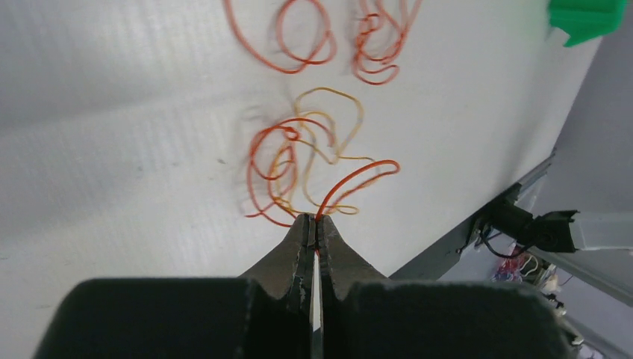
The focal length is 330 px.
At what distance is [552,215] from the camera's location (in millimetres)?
589

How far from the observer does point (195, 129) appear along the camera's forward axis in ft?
0.629

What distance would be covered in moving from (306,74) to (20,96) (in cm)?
15.2

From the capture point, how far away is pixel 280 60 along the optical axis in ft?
0.679

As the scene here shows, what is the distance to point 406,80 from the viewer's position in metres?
0.297

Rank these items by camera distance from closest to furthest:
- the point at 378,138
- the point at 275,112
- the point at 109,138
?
the point at 109,138 < the point at 275,112 < the point at 378,138

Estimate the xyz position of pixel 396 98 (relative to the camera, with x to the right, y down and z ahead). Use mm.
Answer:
(70, -78, 300)

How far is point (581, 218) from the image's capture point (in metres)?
0.546

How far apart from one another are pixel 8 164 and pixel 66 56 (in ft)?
0.182

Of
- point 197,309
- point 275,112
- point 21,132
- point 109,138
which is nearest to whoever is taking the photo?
point 197,309

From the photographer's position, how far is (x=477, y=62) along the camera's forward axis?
1.193 ft

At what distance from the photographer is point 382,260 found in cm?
43.5

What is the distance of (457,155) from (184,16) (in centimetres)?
37.8

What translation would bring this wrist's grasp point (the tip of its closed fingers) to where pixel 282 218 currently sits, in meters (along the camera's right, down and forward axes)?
(-0.031, 0.012, 0.124)

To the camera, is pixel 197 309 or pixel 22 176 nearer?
pixel 197 309

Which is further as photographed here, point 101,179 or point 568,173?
point 568,173

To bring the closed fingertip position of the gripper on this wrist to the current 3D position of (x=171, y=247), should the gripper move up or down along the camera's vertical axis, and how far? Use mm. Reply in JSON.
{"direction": "down", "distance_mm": 25}

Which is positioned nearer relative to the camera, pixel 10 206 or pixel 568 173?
pixel 10 206

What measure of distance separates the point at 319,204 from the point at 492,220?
0.507 meters

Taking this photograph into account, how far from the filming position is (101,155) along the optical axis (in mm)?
166

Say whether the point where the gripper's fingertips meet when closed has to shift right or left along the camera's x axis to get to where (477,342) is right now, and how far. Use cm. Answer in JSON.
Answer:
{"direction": "right", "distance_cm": 1.6}

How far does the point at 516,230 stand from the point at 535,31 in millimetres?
372

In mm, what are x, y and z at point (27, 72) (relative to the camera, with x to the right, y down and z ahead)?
(-124, -46, 135)

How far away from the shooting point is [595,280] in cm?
83.0

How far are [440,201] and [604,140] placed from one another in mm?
557

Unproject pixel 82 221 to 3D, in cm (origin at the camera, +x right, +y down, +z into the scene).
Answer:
(-12.9, 2.1, 17.4)

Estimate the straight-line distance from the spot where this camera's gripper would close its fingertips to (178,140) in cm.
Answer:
10.0
